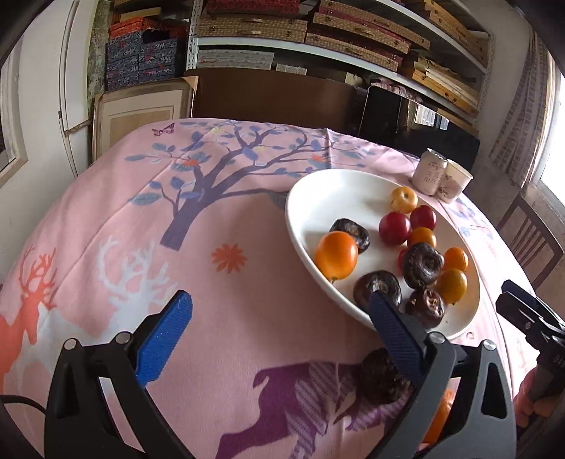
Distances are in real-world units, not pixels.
d(point (166, 287), point (347, 274)): 5.9 inches
true distance point (395, 144) to point (299, 87): 23.8 inches
point (367, 220) / point (224, 228) distance: 6.8 inches
which farther point (324, 414) or point (395, 144): point (395, 144)
depth to point (299, 87): 36.1 inches
